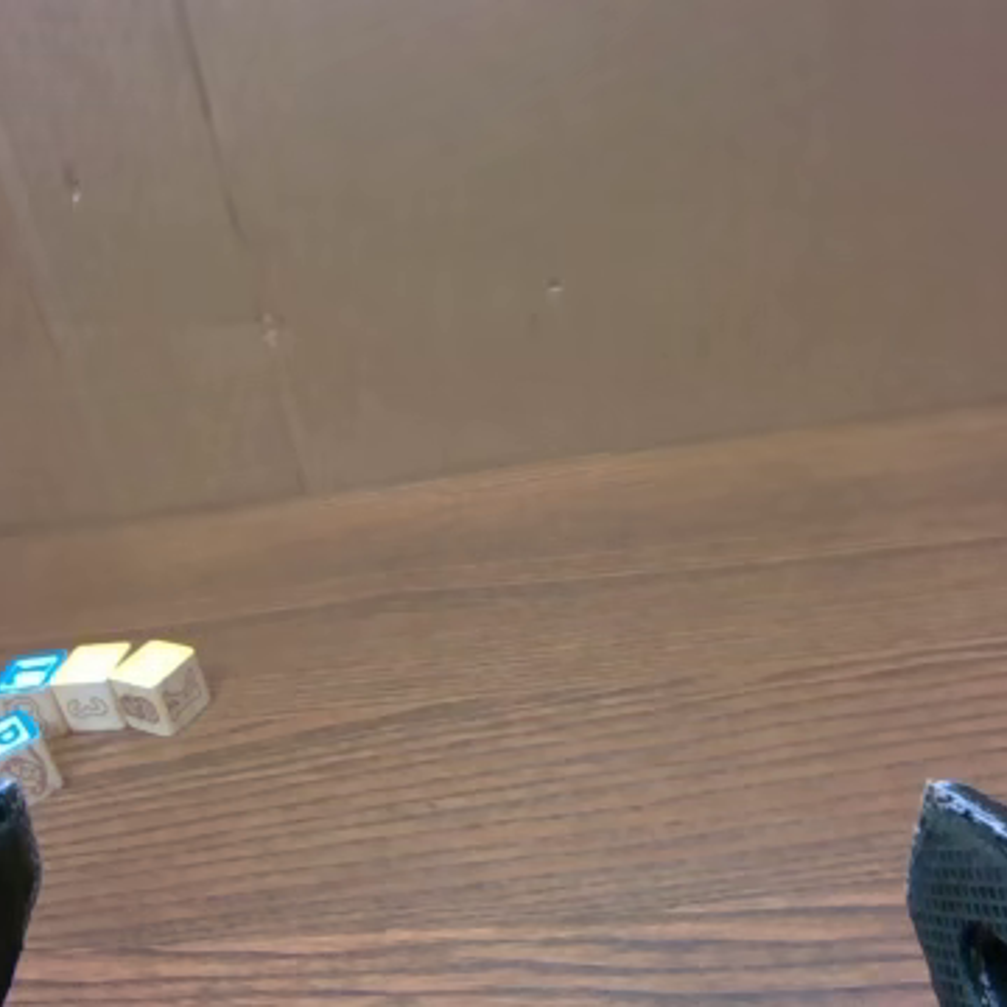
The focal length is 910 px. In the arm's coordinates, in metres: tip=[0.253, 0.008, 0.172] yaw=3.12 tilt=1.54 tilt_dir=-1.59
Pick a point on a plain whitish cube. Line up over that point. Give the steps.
Plain whitish cube: pixel (6, 745)
Where the gripper would land: below the picture
Error right in the picture ≈ -0.228 m
Error up in the picture ≈ 0.228 m
Picture right, in the arm's axes = (cos(yaw), sin(yaw)) = (cos(3.12), sin(3.12)) = (-1.000, 0.022)
Picture up, in the arm's axes = (-sin(yaw), cos(yaw)) = (-0.022, -1.000)
Move = error right × picture right + error up × picture up = -0.228 × (-1.000, 0.022) + 0.228 × (-0.022, -1.000) = (0.223, -0.233) m
New position = tip + move = (0.253, 0.008) + (0.223, -0.233) = (0.476, -0.225) m
Length of the move = √(0.223² + (-0.233)²) = 0.323 m
Lined up before the move (within 0.02 m)? 0.323 ≥ 0.02, so no
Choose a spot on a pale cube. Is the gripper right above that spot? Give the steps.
Pale cube: pixel (79, 681)
Where the gripper would land: below the picture
Error right in the picture ≈ -0.212 m
Error up in the picture ≈ 0.269 m
Picture right, in the arm's axes = (cos(yaw), sin(yaw)) = (cos(3.12), sin(3.12)) = (-1.000, 0.022)
Picture up, in the arm's axes = (-sin(yaw), cos(yaw)) = (-0.022, -1.000)
Move = error right × picture right + error up × picture up = -0.212 × (-1.000, 0.022) + 0.269 × (-0.022, -1.000) = (0.206, -0.274) m
New position = tip + move = (0.253, 0.008) + (0.206, -0.274) = (0.459, -0.266) m
Length of the move = √(0.206² + (-0.274)²) = 0.343 m
Lined up (within 0.02 m)? 0.343 ≥ 0.02, so no
